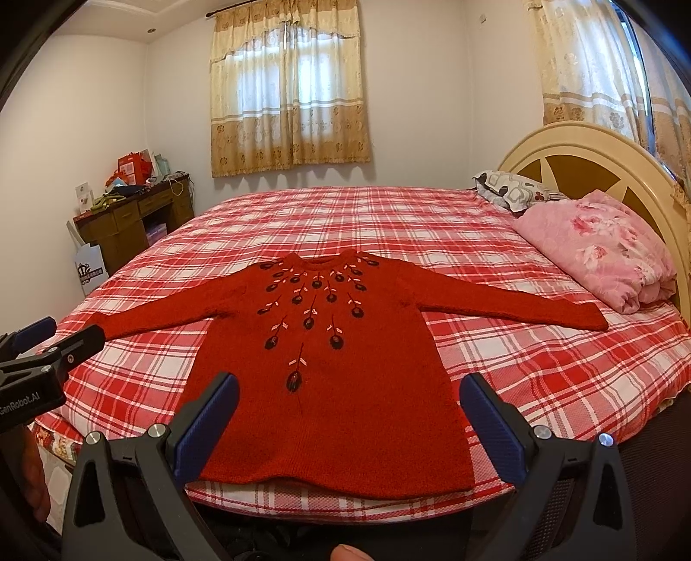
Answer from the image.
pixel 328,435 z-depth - 25 centimeters
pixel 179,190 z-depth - 202 centimeters
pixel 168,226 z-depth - 205 centimeters
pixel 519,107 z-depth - 110 centimeters
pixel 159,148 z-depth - 195 centimeters
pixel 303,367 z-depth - 34 centimeters
